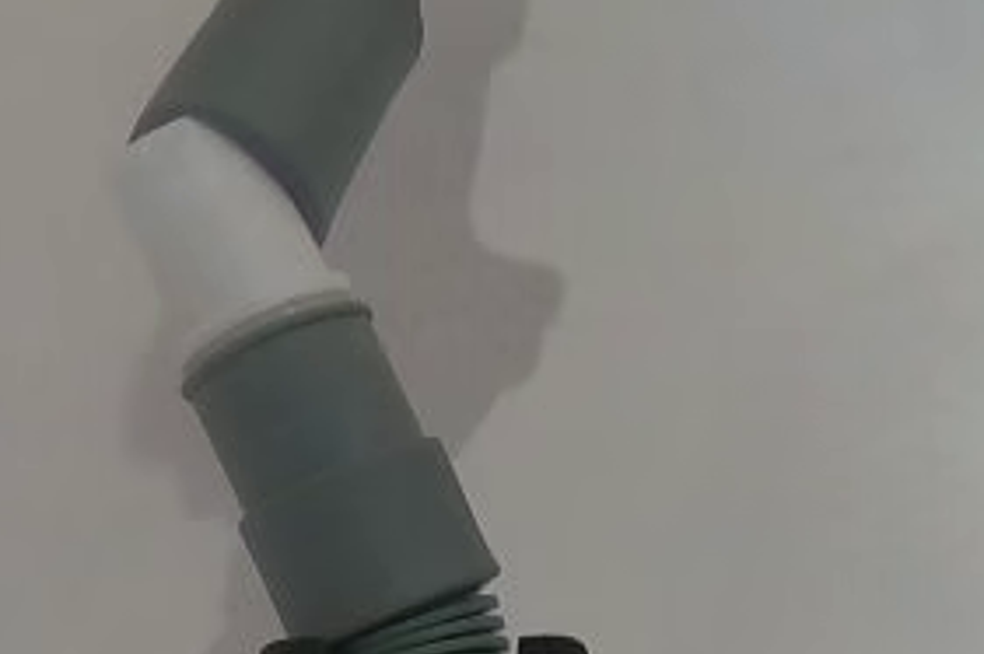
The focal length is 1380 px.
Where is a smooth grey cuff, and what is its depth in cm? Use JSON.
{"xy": [302, 50], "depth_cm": 17.8}
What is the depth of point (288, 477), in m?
0.171
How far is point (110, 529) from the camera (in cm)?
34.1
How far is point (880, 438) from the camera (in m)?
0.301
